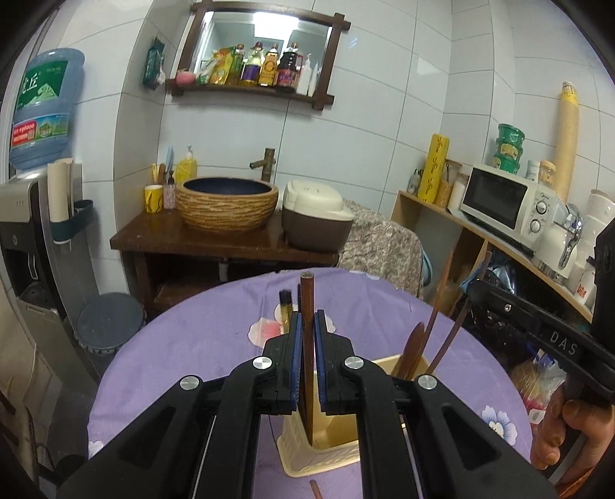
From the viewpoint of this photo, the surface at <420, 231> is 51.0in away.
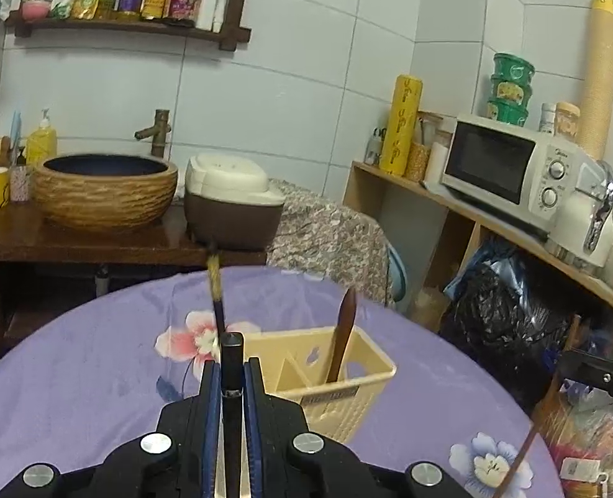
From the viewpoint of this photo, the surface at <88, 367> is 15.4in away.
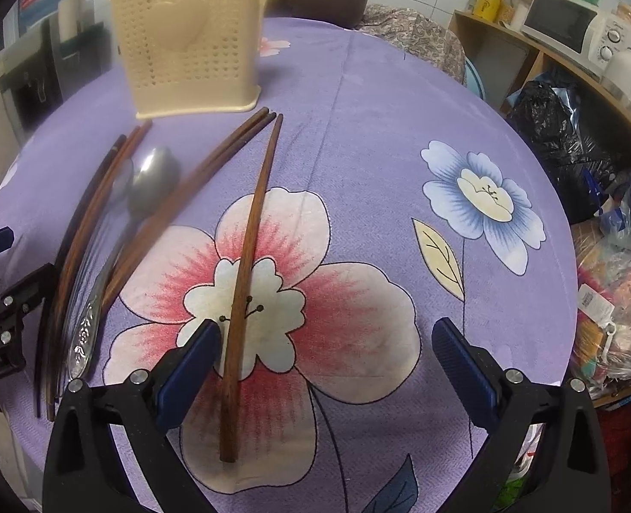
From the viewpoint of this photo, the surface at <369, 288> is 5.4in away.
